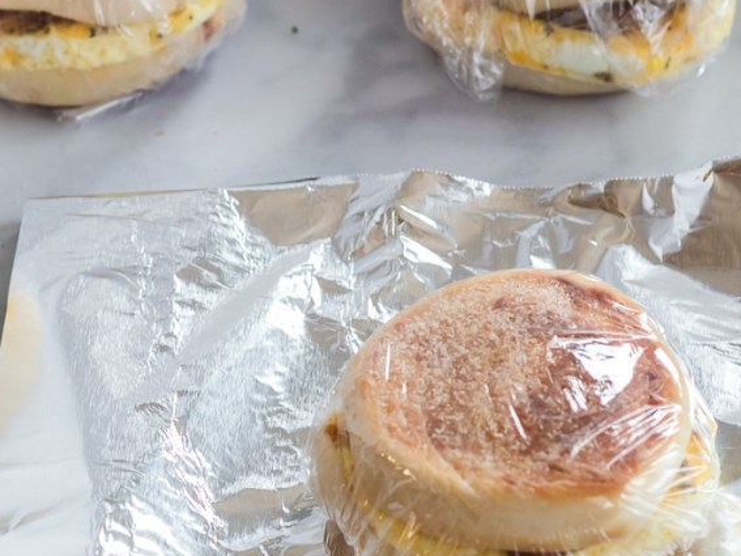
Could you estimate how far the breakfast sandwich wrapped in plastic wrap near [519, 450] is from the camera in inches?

18 inches

